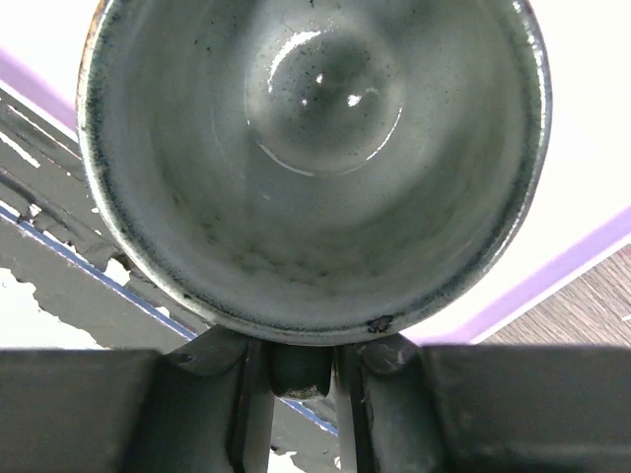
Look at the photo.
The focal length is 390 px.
Q: Give the depth of the grey-green cup at <315, 148> relative to the camera. [inches] No need to be exact. Answer in JSON.
A: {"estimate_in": 5}
Q: Please compute the straight-line distance between the spot at <335, 127> and the spot at <626, 329>. [inches] No need to be exact. Answer in JSON.
A: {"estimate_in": 7}
Q: Of the spot at <626, 329> and the spot at <314, 404>, which has the smaller depth? Answer in JSON.
A: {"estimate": "spot at <626, 329>"}
Q: How far is the spot at <259, 316> away from the grey-green cup at <315, 148>? [inches] No need to be exact. Answer in JSON.
A: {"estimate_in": 2}
Q: is the spot at <259, 316> more distant from the lens than the spot at <323, 414>
Answer in JSON.
A: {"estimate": false}
Q: What's the distance to the spot at <423, 68> from the camera position? [inches] No need to be exact. Answer in JSON.
A: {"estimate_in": 4}
Q: For this image, determine the depth of the spot at <335, 127>. [inches] No need to be exact. Answer in JSON.
A: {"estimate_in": 5}
